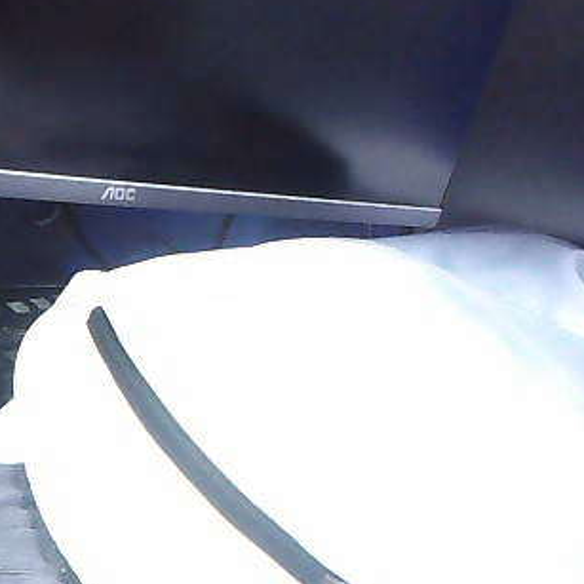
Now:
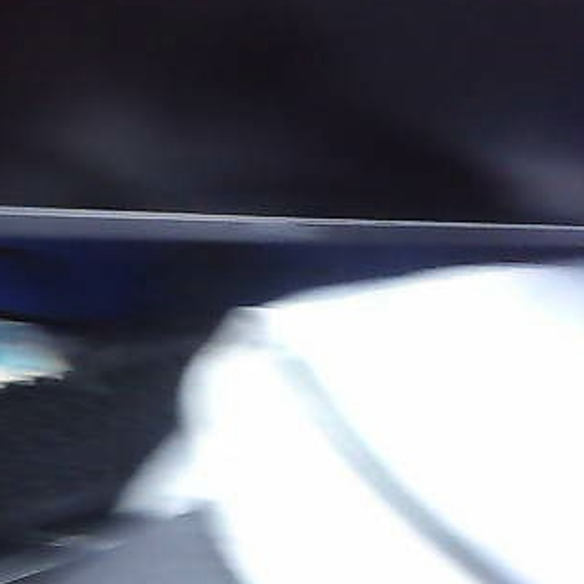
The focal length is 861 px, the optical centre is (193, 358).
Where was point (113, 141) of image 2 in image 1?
out of view
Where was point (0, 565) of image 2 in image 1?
out of view
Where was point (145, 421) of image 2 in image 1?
out of view
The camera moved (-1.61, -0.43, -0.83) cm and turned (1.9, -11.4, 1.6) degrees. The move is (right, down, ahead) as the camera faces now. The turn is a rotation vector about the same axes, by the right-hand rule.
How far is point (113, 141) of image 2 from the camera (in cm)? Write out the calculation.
Match in image 1: out of view, so can't triangulate
Estimated depth ≈ 48.0 cm
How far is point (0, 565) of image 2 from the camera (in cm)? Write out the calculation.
Match in image 1: out of view, so can't triangulate
Estimated depth ≈ 40.0 cm
